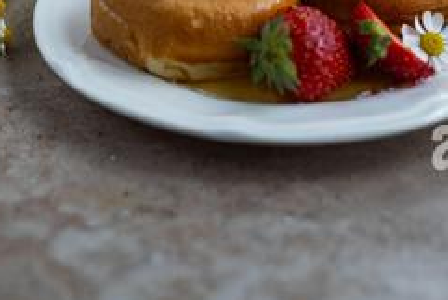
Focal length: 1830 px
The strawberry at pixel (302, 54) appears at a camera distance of 67.4 centimeters.
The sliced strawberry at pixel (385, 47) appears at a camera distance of 68.4 centimeters.
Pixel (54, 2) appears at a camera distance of 75.8 centimeters.
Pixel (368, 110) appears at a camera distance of 66.4 centimeters.
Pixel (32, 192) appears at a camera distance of 65.4 centimeters.
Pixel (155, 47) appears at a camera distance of 69.5 centimeters.
